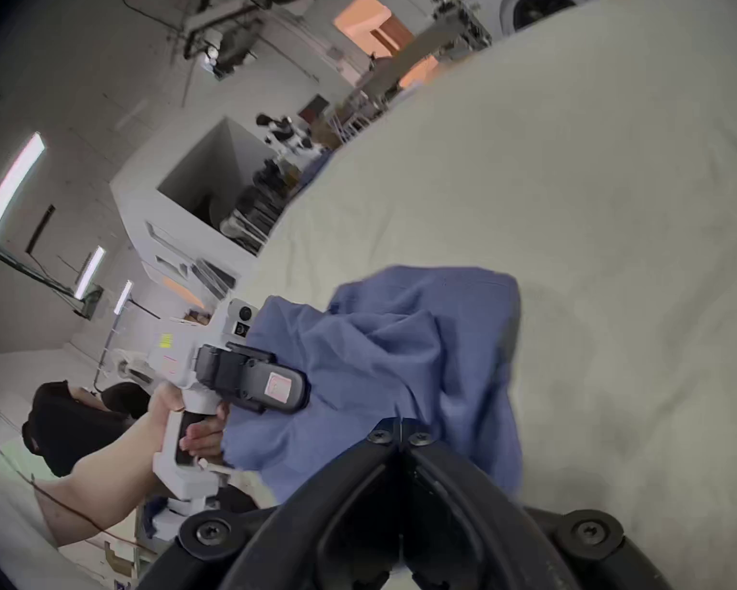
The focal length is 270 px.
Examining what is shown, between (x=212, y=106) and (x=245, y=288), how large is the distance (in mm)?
5189

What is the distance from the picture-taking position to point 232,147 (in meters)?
4.65

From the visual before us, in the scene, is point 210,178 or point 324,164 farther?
point 210,178

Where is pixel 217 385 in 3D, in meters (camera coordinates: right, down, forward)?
(-0.135, 0.078, 0.211)

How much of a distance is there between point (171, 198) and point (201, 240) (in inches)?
61.77

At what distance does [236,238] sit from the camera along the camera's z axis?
4226 millimetres

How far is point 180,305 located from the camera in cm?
720.3

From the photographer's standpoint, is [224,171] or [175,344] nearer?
[175,344]

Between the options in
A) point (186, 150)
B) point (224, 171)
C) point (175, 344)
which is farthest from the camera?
point (224, 171)

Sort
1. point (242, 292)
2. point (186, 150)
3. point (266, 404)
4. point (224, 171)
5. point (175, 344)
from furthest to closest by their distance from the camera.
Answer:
point (224, 171) → point (186, 150) → point (242, 292) → point (175, 344) → point (266, 404)

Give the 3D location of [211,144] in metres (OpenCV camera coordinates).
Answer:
(-3.157, -2.931, 4.327)

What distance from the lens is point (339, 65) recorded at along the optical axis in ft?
14.93

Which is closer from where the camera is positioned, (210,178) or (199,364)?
(199,364)

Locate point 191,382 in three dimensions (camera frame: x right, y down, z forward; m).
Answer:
(-0.182, 0.085, 0.234)

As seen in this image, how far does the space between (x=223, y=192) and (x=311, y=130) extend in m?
2.87

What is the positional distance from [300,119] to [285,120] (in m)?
1.74

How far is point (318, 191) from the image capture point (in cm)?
79.4

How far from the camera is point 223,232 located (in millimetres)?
3995

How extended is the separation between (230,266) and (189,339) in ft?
14.10

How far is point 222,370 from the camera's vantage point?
0.706 ft

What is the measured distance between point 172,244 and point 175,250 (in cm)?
29.7

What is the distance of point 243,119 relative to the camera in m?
4.16

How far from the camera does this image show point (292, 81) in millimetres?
4668
